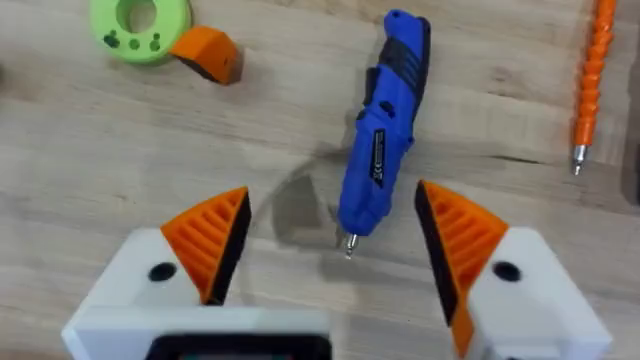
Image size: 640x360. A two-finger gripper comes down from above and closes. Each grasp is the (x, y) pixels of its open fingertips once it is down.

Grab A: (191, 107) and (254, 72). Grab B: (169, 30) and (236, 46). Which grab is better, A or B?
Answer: B

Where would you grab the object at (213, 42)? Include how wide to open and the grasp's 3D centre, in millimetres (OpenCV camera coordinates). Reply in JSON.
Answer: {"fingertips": [[168, 63], [231, 30]], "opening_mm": 59, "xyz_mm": [-101, -104, 298]}

